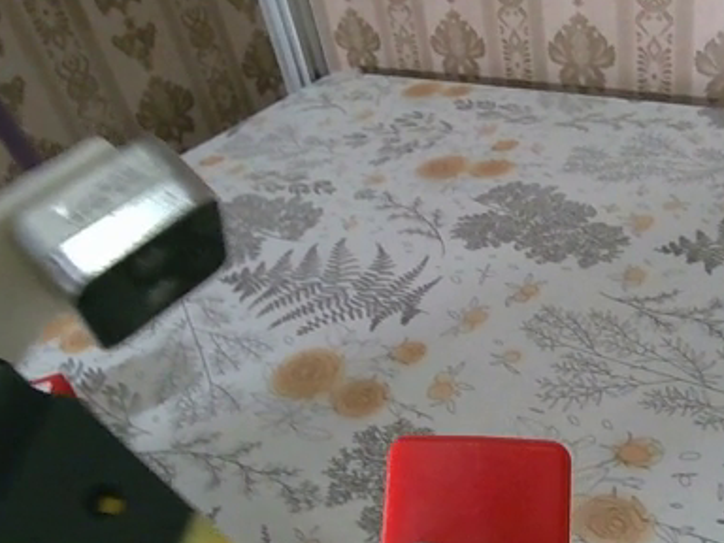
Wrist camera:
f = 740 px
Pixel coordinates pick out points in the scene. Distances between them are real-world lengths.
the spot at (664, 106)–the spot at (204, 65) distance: 48.8 cm
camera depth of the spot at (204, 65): 83.0 cm
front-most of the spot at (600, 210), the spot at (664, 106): The spot at (600, 210)
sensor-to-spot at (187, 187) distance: 18.6 cm
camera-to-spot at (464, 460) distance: 7.9 cm
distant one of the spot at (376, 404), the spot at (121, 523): The spot at (376, 404)
